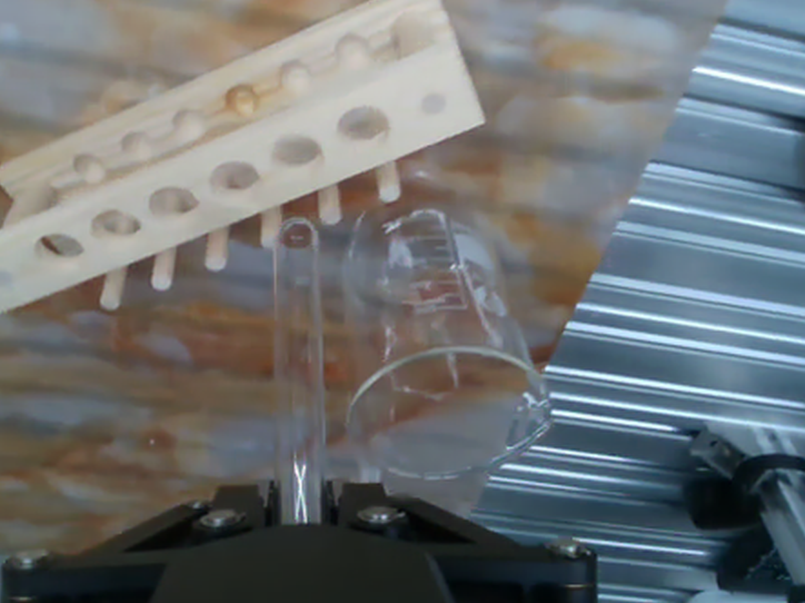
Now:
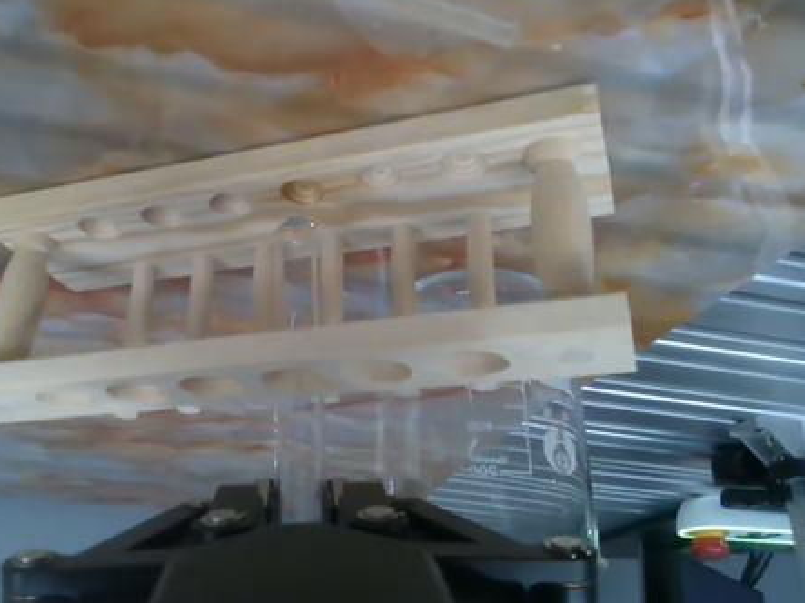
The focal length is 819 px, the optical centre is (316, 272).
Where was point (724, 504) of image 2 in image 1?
[723, 587]
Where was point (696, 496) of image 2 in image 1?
[697, 592]
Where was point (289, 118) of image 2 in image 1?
[244, 32]
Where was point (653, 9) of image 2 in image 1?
out of view
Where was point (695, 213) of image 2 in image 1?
[561, 116]
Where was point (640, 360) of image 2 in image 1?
[575, 336]
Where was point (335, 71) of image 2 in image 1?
out of view
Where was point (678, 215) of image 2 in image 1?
[549, 119]
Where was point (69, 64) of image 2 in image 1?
out of view
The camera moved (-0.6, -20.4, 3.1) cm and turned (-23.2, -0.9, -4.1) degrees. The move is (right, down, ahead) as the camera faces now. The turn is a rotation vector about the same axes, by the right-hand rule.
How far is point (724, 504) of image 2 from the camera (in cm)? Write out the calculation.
In image 1: (723, 587)
Lens distortion: small
Without the rotation = (723, 587) rotated by (23.2, 0.9, 4.1) degrees = (698, 269)
Parallax in y = 269 − 504 = -235 px
Pixels from centre = 269 − 272 = -3 px
Depth = (focal length × move down − pixels from centre × move ahead) / parallax = (819 × (-20.4) − (-3) × 3.1) / (-235) = (-16707.6 − (-9.3)) / (-235) = -16698.3 / (-235) = 71.1 cm
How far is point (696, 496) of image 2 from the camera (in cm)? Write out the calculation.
In image 1: (697, 592)
Lens distortion: small
Without the rotation = (697, 592) rotated by (23.2, 0.9, 4.1) degrees = (673, 271)
Parallax in y = 271 − 496 = -225 px
Pixels from centre = 271 − 272 = -1 px
Depth = (focal length × move down − pixels from centre × move ahead) / parallax = (819 × (-20.4) − (-1) × 3.1) / (-225) = (-16707.6 − (-3.1)) / (-225) = -16704.5 / (-225) = 74.2 cm
